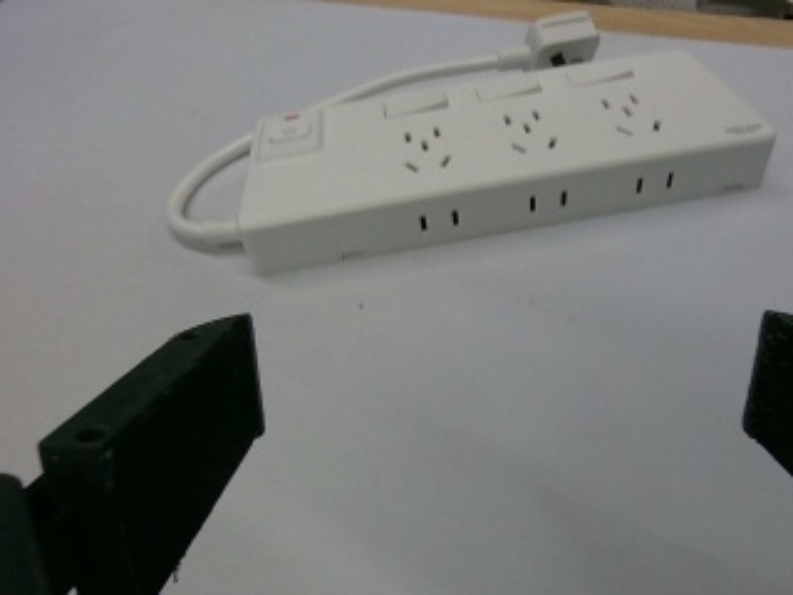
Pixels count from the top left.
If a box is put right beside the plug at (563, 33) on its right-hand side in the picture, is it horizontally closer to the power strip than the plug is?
No.

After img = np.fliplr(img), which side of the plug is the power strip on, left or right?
Right.

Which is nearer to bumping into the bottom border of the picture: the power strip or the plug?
The power strip.

